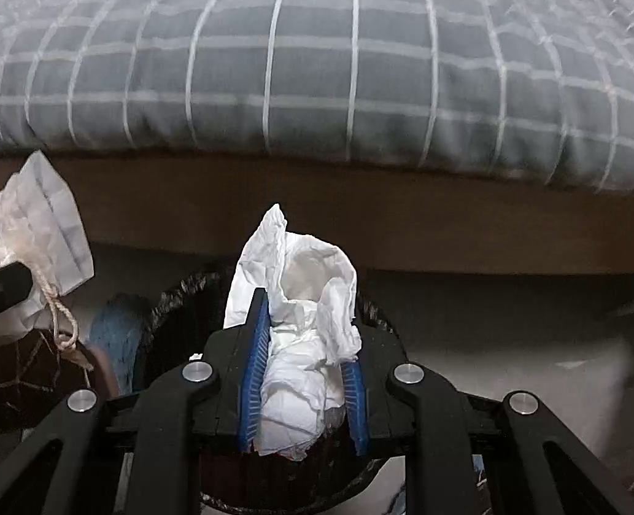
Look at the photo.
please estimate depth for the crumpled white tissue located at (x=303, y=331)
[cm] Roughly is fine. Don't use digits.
ten centimetres
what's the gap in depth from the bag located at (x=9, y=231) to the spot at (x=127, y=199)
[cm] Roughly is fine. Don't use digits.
twenty centimetres
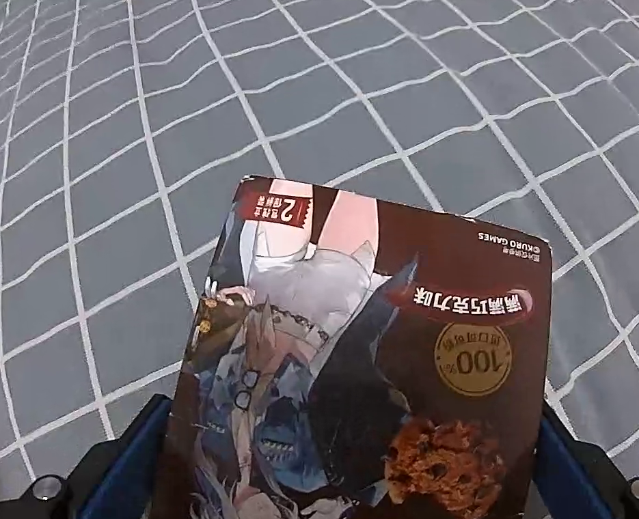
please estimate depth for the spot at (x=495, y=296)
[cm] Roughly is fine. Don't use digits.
ten centimetres
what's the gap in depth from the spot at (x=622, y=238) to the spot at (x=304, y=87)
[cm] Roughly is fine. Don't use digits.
five centimetres
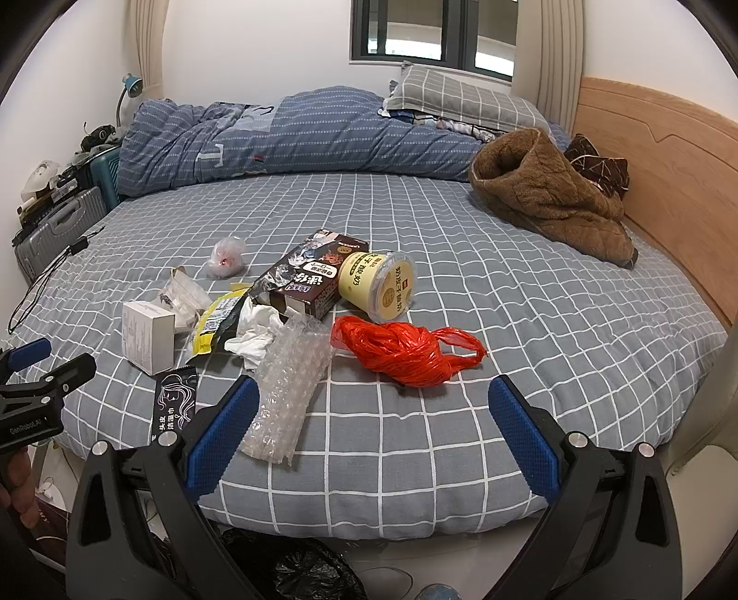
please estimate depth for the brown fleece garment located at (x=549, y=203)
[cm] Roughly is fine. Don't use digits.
fifty-four centimetres
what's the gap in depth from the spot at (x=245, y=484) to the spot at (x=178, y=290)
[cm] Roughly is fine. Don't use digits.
fourteen centimetres
